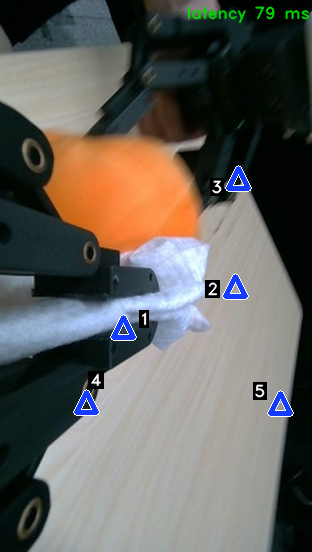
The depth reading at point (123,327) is 4 inches.
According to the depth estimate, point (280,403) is 19 inches from the camera.
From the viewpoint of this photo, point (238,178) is 8 inches away.
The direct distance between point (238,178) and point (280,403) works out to 17 inches.
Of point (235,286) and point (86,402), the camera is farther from point (235,286).
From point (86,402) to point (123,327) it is 1 inch.
